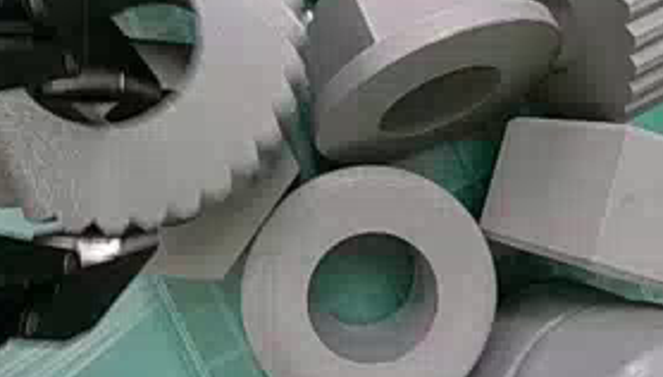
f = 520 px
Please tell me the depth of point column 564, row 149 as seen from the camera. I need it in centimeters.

Estimated at 17.7 cm.

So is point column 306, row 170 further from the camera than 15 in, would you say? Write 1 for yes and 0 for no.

0

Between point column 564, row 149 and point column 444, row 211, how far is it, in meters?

0.049 m or so.

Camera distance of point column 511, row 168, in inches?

Around 7.7 in.

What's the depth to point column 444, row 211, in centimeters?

Roughly 19.4 cm.

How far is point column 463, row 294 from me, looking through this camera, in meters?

About 0.196 m.

